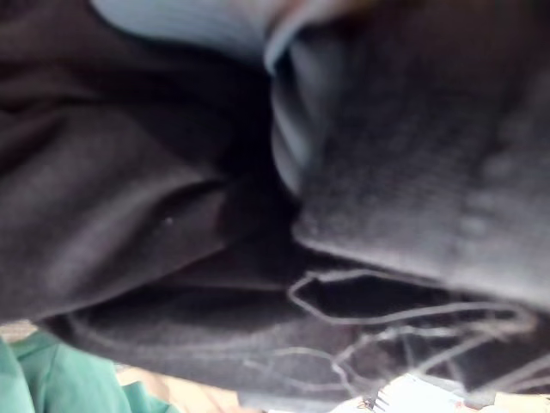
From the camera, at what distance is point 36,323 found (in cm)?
8.1

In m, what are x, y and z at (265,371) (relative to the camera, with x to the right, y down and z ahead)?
(-0.006, 0.058, 0.097)

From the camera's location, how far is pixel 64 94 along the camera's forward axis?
0.082m

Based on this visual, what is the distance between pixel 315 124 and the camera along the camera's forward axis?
0.059 m

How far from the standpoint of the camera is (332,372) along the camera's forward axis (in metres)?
0.095

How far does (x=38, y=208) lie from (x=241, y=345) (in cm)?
7.4

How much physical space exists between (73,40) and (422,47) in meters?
0.093

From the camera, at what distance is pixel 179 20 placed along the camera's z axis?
0.219 ft

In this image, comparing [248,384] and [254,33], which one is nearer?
[254,33]

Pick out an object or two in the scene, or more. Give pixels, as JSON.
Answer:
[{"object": "black cloth", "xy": [172, 197]}]

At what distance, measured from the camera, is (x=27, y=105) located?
8.0 centimetres

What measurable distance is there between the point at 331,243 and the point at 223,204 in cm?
3.6

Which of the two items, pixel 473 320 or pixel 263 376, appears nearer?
pixel 473 320

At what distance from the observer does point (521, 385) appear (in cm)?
6.9

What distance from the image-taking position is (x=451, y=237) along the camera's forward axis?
5.2 centimetres

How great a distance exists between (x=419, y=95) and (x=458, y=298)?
0.049m

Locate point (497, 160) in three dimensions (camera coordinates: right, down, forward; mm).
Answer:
(39, -10, 46)
